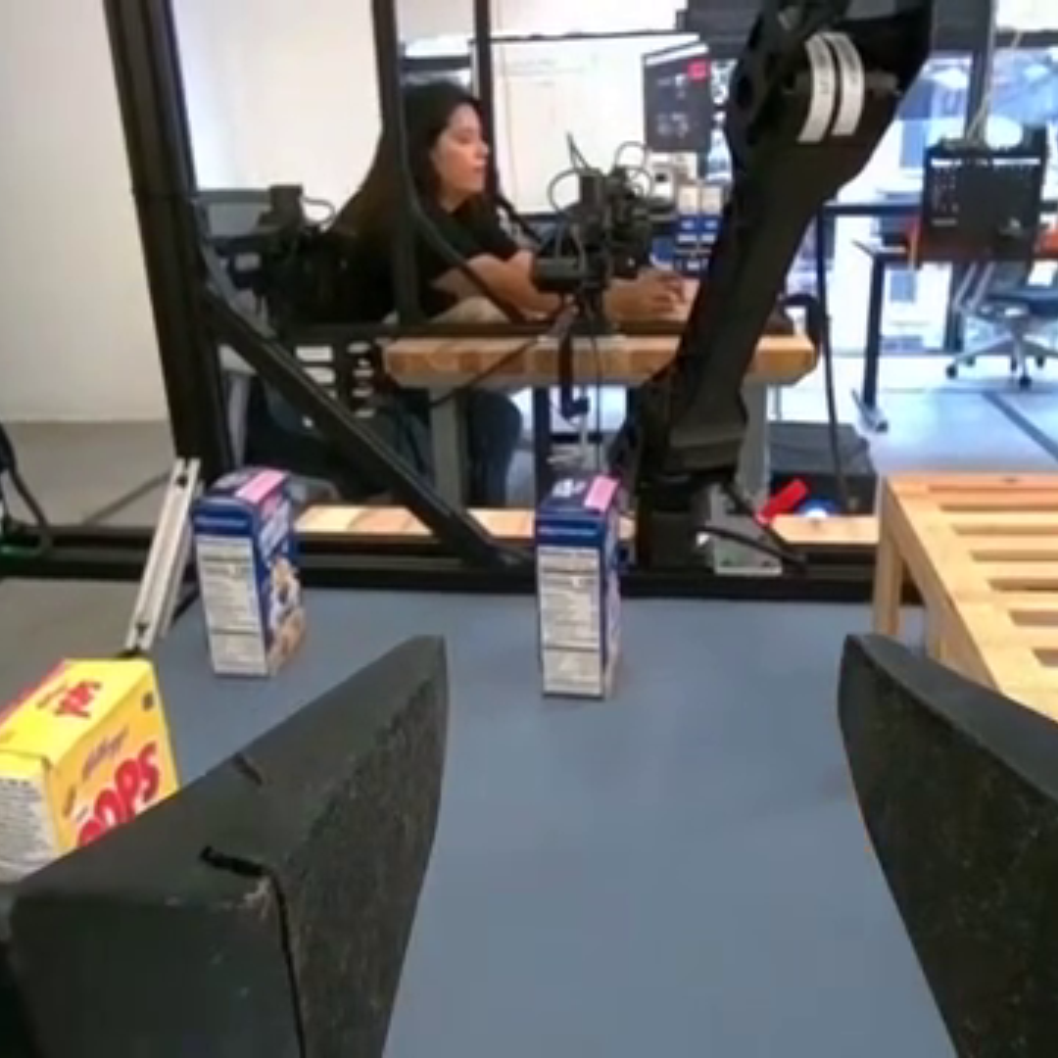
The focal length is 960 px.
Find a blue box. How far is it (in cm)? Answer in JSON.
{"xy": [251, 615], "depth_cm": 59.2}
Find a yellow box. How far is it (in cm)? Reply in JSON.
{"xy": [63, 765], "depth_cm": 33.4}
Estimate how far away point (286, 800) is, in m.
0.068
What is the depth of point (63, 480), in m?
3.100
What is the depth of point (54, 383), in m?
3.570
